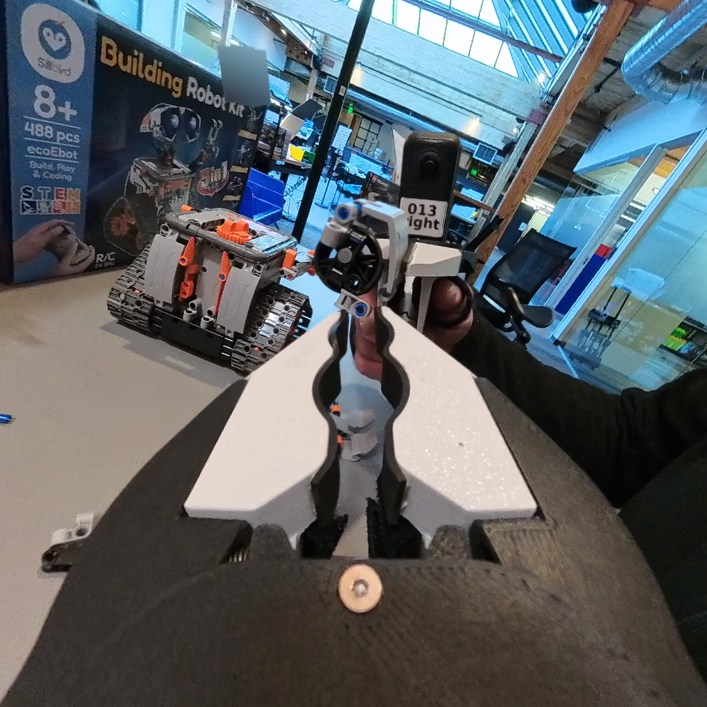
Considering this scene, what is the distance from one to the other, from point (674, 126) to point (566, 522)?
17.605 feet

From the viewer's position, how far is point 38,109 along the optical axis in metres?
0.263

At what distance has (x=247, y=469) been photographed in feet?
0.234

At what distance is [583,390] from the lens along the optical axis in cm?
35.2

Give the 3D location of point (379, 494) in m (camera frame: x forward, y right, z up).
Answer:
(0.266, 0.020, -0.107)

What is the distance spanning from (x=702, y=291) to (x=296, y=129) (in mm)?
3948

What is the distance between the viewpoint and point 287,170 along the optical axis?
128.17 inches

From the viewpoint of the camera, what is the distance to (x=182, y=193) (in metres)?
0.430

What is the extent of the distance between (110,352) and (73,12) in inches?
9.73

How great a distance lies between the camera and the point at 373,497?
0.267 metres

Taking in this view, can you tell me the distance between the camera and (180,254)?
0.279 meters

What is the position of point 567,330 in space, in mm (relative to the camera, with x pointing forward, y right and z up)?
(4012, 2524, 268)

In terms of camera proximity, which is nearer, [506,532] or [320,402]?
[506,532]

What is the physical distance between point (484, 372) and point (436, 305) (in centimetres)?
13.2

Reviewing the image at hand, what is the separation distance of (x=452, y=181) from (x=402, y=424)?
255mm

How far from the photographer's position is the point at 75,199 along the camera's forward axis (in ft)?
1.056

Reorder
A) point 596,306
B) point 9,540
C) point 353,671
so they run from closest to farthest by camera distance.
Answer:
point 353,671
point 9,540
point 596,306

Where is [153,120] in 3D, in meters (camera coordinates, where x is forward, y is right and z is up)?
(0.347, -0.198, 0.231)

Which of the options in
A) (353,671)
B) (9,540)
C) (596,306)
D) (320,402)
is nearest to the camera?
(353,671)

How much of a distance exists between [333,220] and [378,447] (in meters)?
0.227

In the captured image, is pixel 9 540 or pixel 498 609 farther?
pixel 9 540

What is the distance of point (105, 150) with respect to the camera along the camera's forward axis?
12.66 inches
